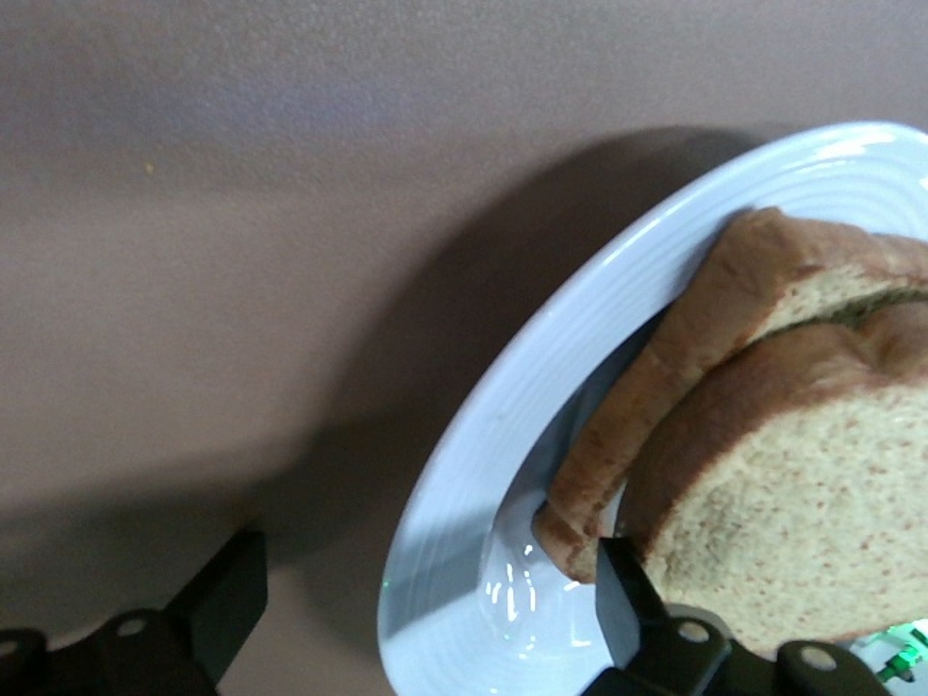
1. Viewing the camera frame correctly, on which side of the gripper is the slice @ column 777, row 271, left or right?
right
2. If the slice @ column 777, row 271 slid straight toward the gripper, which way would it move across this image, left or right?
left
